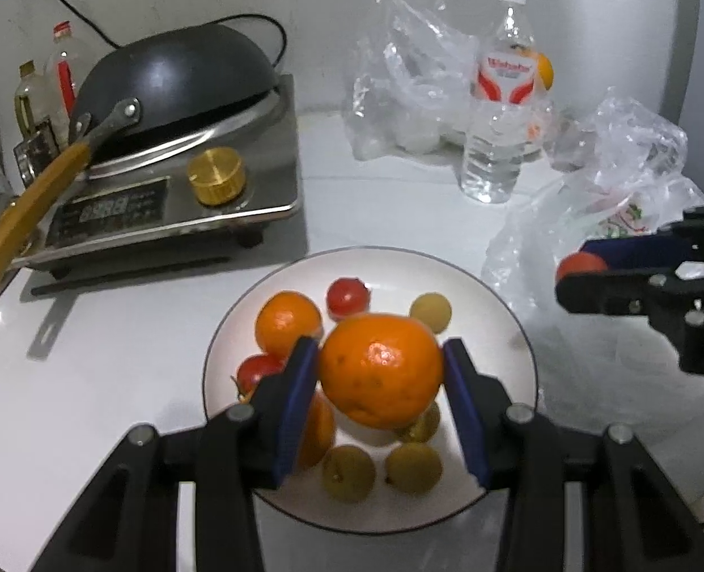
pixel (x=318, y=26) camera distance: 47.2 centimetres.
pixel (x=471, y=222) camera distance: 31.3 centimetres.
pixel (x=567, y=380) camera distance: 18.2 centimetres.
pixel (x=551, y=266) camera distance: 24.3 centimetres.
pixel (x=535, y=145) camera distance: 39.7 centimetres.
